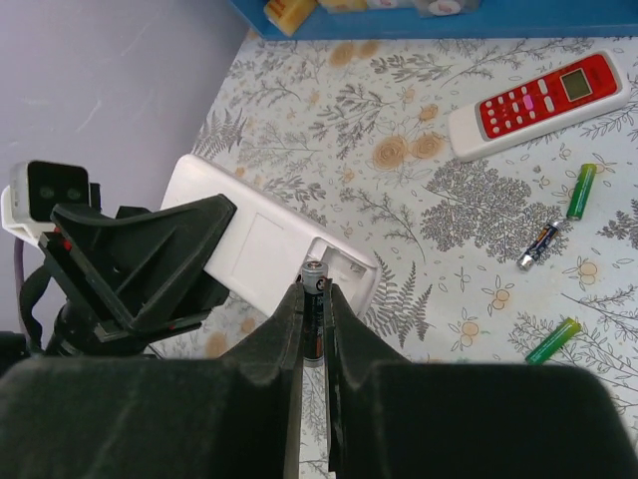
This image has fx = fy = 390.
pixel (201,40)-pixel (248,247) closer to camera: pixel (248,247)
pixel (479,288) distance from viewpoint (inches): 12.5
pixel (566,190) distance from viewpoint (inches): 12.0
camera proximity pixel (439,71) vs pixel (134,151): pixel (439,71)
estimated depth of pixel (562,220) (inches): 11.7
